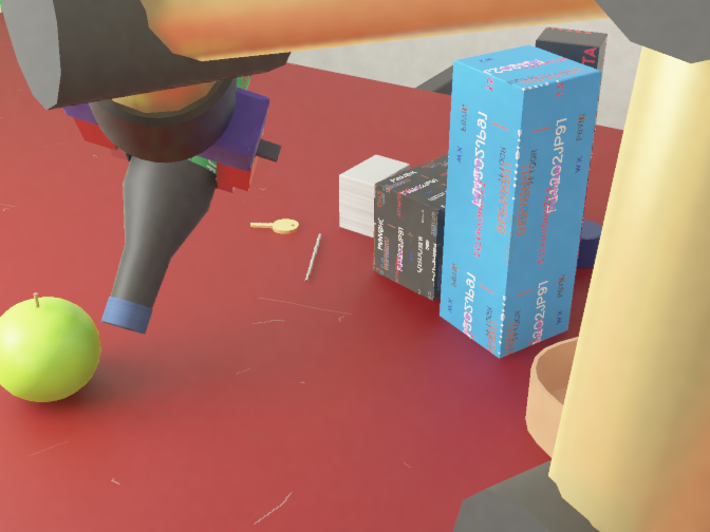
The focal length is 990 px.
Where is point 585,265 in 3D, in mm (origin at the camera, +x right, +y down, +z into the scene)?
(194, 0, 832)

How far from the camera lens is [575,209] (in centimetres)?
69.5

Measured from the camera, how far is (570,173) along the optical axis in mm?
676

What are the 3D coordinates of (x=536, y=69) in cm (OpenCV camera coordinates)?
(12.0, -13.0, 65.3)

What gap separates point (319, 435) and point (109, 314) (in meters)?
0.159

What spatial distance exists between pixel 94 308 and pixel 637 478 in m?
0.559

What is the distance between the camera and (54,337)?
0.638 m

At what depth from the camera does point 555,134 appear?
651 millimetres

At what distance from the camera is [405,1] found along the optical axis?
0.916 feet

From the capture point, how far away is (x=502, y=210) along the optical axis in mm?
668

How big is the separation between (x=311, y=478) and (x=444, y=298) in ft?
0.678

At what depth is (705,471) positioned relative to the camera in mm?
290

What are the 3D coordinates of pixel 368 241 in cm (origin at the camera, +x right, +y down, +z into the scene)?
(1.2, -2.2, 87.7)

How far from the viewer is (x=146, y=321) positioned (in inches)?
26.03

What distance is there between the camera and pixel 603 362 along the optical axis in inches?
11.45

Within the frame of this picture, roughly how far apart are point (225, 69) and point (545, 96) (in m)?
0.308

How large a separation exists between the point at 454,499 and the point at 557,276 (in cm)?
20.2

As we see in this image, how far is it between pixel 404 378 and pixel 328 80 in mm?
646
